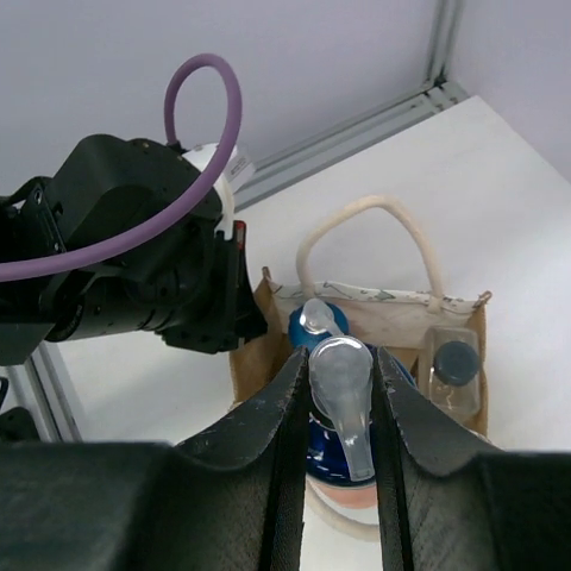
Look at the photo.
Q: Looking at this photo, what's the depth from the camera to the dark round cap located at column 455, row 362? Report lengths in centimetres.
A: ~37.2 centimetres
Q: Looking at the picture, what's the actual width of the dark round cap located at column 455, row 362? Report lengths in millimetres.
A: ~35 millimetres
